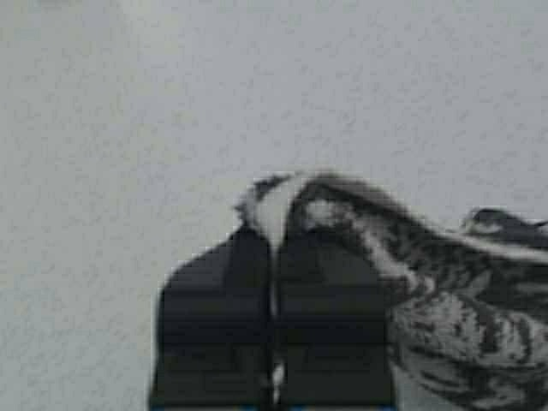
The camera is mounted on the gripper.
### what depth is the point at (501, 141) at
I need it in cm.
34.9 centimeters.

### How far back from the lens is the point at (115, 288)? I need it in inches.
13.1 inches.

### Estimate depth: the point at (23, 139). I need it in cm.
45.0 centimeters.

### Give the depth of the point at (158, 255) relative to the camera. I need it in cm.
34.2 centimeters.

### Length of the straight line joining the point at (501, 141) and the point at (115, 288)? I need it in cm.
25.6 centimeters.

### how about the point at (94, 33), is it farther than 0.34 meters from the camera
Yes.

